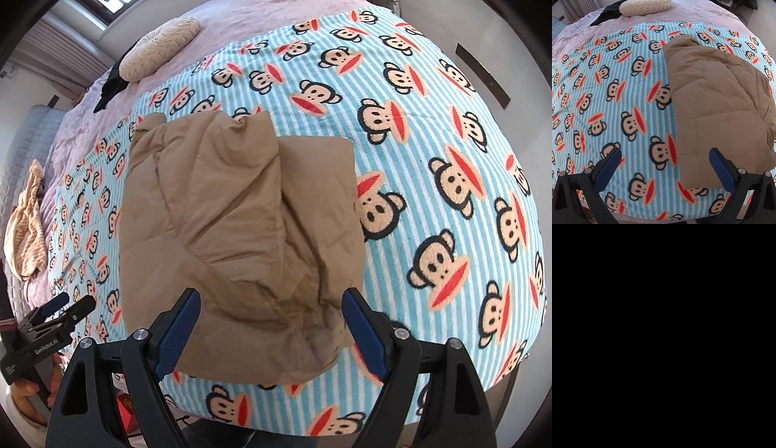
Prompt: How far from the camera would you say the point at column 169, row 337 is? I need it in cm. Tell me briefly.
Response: It's about 7.3 cm away.

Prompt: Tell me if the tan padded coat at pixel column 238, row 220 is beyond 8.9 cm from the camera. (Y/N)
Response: Y

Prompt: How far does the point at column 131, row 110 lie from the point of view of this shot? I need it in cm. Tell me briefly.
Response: Maybe 46.8 cm.

